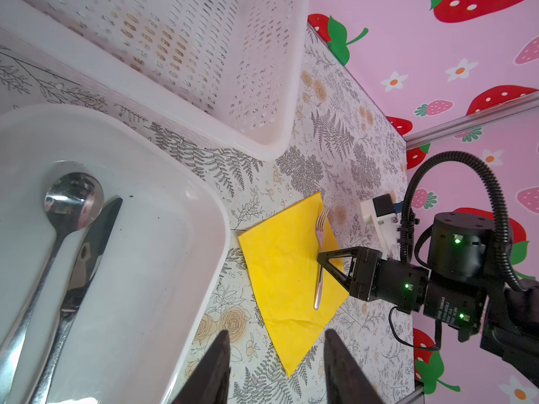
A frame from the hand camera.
1. does the tool need to go right to center on the round-bowled metal spoon at pixel 73,199
(yes/no)
no
2. hand lined up w/ the white plastic tray at pixel 210,216 to within 1 inch? (yes/no)
no
3. Tell me how far into the scene the white plastic tray at pixel 210,216 sits, measured from the camera. Measure in inches.
roughly 8.9 inches
4. How far is the dark metal knife at pixel 98,237 from where the fingertips are (inches)?
roughly 7.5 inches
5. depth of the round-bowled metal spoon at pixel 73,199
Measure in inches.
roughly 7.0 inches
6. In camera terms, does the TCP go up or down to point at the round-bowled metal spoon at pixel 73,199?
up
